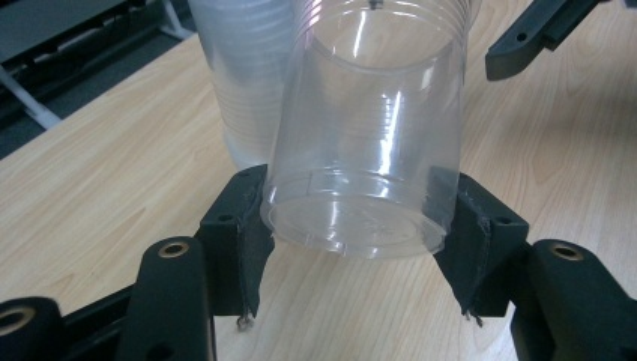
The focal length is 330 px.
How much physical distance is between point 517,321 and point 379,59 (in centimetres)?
6.8

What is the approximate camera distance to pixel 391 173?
74 millimetres

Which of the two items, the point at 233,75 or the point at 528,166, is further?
the point at 528,166

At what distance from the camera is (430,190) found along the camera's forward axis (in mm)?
77

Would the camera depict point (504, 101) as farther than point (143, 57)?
No

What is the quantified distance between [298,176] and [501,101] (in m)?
0.321

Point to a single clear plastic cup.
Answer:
(368, 143)

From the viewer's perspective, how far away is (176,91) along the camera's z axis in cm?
39.3

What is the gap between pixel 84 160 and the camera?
0.333m

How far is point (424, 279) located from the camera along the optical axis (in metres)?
0.225

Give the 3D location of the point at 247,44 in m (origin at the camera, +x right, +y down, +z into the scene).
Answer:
(-0.030, -0.058, 0.138)

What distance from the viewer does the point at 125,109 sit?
0.381 metres

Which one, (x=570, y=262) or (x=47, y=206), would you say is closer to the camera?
(x=570, y=262)

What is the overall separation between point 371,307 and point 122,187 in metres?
0.250

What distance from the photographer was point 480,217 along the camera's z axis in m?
0.076

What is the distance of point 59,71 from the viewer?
5.177 ft

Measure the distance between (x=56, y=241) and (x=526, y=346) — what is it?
338 mm

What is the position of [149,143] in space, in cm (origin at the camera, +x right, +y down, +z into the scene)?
(-17.5, -3.8, 33.9)
